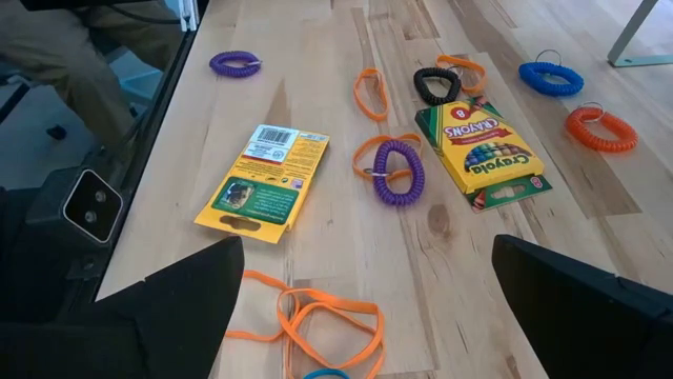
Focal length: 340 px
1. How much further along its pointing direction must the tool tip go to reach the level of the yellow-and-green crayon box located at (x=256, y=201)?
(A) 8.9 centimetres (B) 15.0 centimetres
(B)
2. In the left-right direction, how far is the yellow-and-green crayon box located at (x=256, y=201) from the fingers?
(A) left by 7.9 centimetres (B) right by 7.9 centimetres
(A)
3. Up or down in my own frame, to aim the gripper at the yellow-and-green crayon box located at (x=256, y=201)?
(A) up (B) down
(B)
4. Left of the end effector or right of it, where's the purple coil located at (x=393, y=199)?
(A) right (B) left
(A)
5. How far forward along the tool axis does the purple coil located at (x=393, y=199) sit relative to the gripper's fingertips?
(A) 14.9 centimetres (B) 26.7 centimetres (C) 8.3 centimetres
(A)
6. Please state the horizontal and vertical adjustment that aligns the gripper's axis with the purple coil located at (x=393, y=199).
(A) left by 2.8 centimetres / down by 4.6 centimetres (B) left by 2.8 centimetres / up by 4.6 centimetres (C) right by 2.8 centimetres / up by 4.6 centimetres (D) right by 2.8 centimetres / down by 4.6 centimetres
(D)
